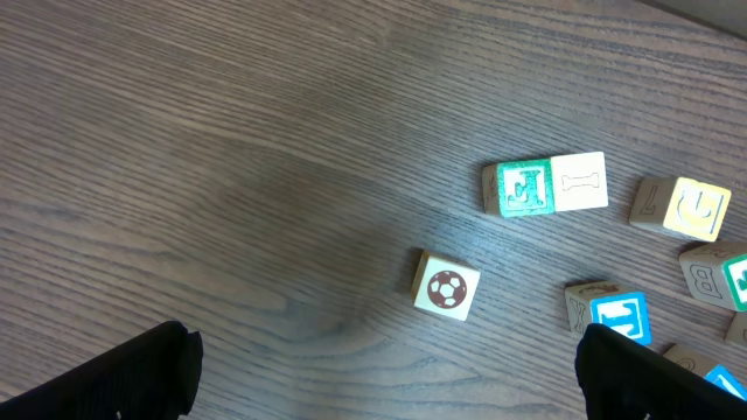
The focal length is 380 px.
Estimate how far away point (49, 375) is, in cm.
24.6
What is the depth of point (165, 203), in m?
0.24
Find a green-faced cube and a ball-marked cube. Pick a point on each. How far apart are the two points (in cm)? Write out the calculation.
Green-faced cube: pixel (517, 181), depth ≈ 20.9 cm
Ball-marked cube: pixel (445, 285), depth ≈ 21.1 cm
Offset across the image ≈ 7.0 cm
Depth offset = 21.1 - 20.9 = 0.2 cm
Straight-line distance = sqrt(offset across the image^2 + depth offset^2) = sqrt(7.0^2 + 0.2^2) = 7.0 cm
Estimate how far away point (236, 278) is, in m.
0.24
